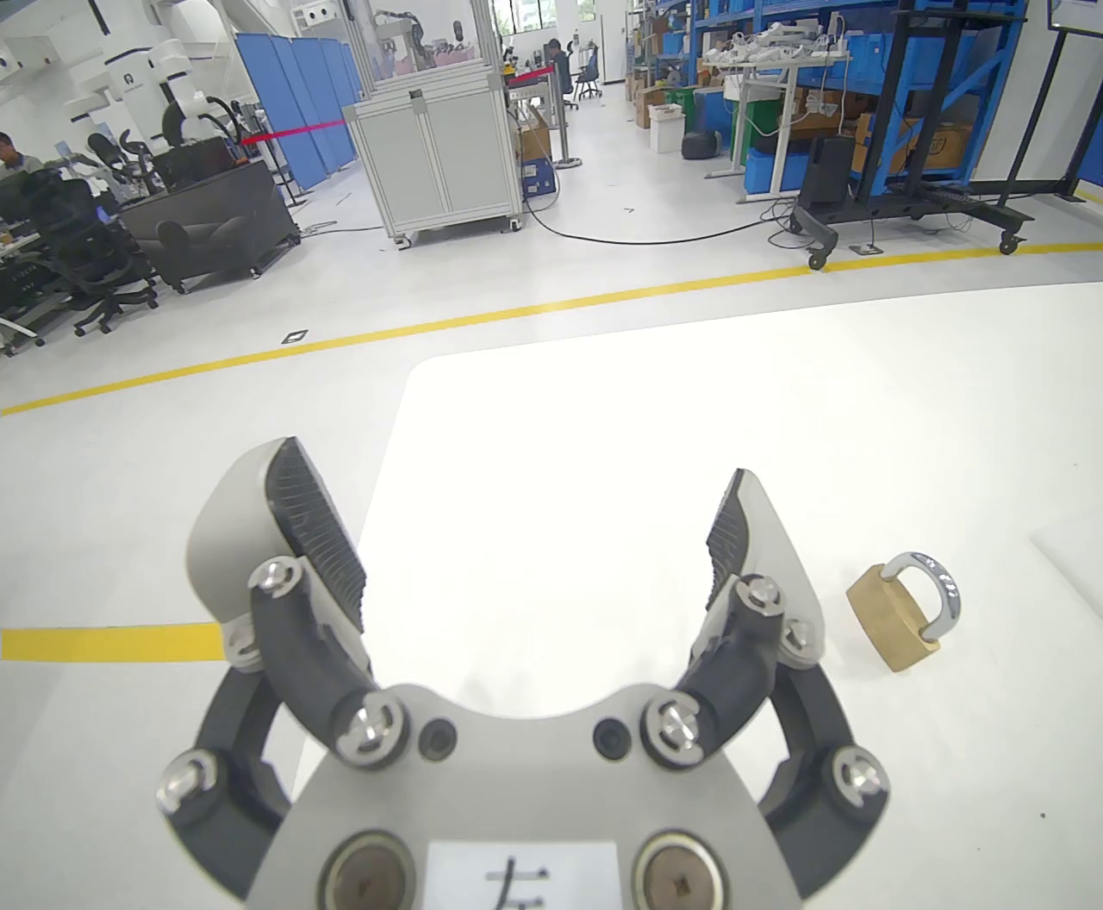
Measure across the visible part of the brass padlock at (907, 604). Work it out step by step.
Actual size ~ 4.7 cm
Opposite edges: (883, 563), (936, 651)
Apparent size = sqrt((936 - 883)**2 + (651 - 563)**2) = 103 px
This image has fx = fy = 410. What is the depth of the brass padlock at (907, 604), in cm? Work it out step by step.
Distance from the camera = focal length * actual size / apparent size = 410 * 4.7 / 103 = 18.7 cm
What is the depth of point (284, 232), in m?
3.372
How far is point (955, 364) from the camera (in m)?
0.336
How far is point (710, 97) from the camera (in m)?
3.361
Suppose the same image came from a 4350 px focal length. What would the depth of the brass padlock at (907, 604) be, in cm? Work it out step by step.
Distance from the camera = focal length * actual size / apparent size = 4350 * 4.7 / 103 = 198.5 cm
